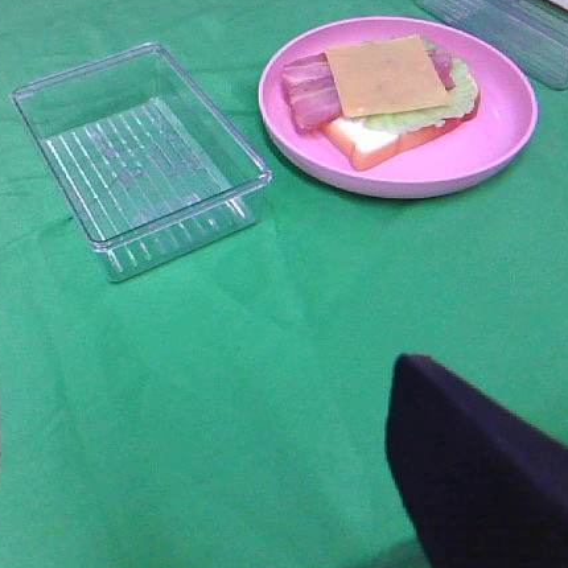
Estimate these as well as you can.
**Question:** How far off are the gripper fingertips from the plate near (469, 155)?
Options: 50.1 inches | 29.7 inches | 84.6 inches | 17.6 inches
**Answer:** 17.6 inches

